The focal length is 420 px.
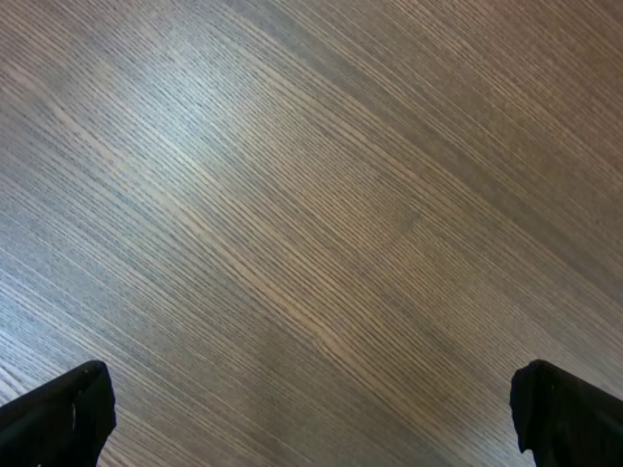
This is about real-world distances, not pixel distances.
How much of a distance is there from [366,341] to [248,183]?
11.7 centimetres

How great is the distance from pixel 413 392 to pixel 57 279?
217 mm

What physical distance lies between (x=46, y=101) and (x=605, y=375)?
0.376 meters

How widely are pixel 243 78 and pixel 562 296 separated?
0.236 meters

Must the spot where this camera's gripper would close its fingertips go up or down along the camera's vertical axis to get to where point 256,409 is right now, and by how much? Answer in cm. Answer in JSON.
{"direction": "down", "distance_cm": 7.0}

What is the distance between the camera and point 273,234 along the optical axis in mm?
246

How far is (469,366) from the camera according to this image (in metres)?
0.257

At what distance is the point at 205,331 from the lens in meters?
0.245

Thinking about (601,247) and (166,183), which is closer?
(166,183)

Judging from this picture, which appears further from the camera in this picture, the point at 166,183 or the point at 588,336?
the point at 588,336

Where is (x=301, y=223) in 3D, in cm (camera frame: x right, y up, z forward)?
(-0.6, 0.6, 24.7)

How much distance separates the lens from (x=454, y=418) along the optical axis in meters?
0.257

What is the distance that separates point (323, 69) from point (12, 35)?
0.566ft

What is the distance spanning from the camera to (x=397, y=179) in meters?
0.251

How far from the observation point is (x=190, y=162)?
0.793 ft

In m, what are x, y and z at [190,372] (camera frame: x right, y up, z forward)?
(-0.070, -0.081, 0.245)

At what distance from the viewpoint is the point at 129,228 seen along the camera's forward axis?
0.240 meters

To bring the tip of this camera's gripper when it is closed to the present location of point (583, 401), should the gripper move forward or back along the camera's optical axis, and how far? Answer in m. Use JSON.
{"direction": "back", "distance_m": 0.022}

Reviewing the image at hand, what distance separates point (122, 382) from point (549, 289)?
26.3 cm

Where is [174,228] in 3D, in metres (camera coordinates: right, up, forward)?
(-0.078, 0.003, 0.242)

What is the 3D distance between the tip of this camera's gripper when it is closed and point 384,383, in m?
0.173

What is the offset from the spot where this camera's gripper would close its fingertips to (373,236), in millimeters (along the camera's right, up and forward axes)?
(35, 32, 155)

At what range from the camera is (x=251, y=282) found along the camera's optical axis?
24.6cm

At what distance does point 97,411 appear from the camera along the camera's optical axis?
0.295 feet
